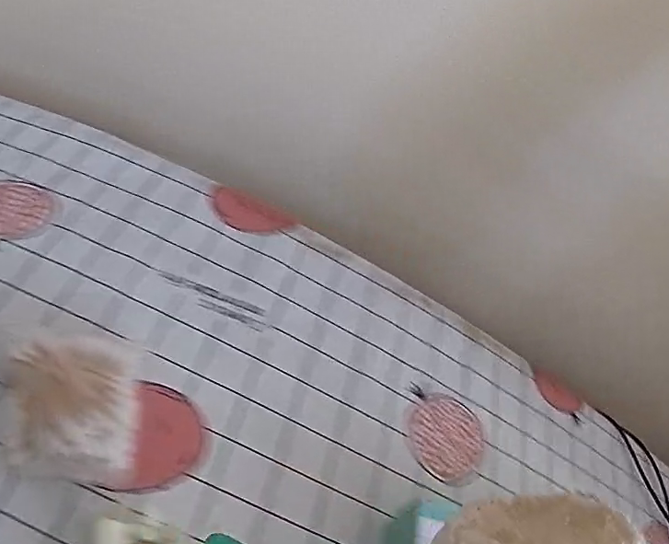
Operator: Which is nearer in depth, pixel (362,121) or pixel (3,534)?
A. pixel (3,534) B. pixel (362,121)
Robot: A
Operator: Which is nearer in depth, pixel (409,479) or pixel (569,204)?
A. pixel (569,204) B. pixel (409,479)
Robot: B
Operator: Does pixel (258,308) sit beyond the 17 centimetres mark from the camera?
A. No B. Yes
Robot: B
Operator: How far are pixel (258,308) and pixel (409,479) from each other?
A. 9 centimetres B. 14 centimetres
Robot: B
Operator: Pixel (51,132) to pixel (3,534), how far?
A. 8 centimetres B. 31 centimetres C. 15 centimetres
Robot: B
